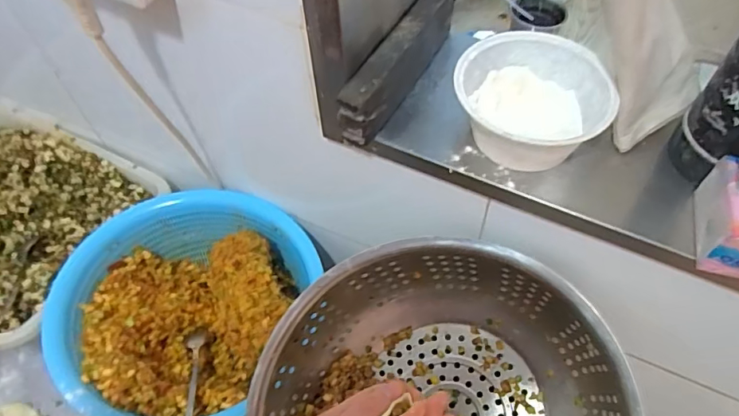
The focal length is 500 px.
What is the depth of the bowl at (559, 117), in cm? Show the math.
Opposite edges: (456, 96), (618, 96)
Actual size ≈ 15.1 cm
Size in the image = 618 − 456 = 162 px
Depth = focal length × actual size ÷ size in the image = 500 × 15.1 ÷ 162 = 46.6 cm
